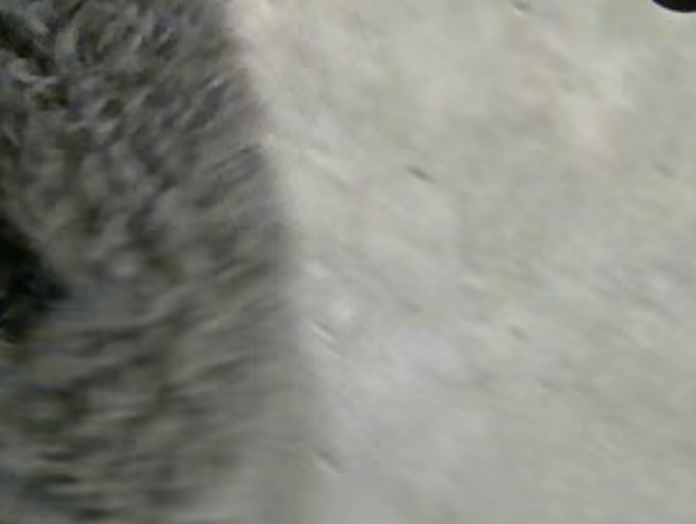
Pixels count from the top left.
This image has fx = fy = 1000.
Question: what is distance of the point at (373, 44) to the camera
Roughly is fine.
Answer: 0.51 metres

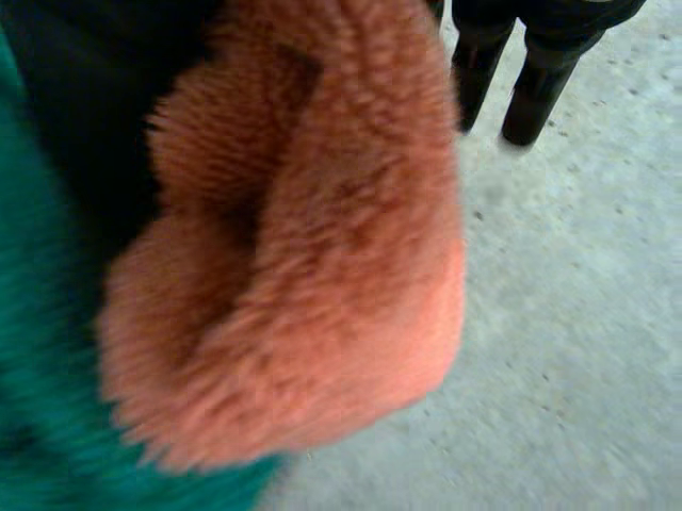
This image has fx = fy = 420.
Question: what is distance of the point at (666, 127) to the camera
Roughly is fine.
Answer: 0.51 metres

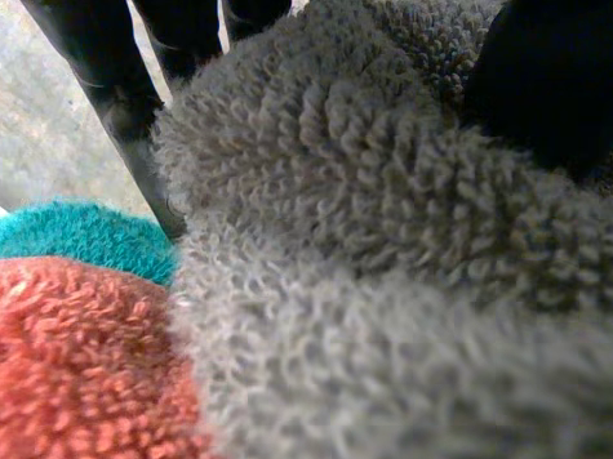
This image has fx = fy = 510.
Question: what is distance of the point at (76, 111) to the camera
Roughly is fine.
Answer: 0.48 metres

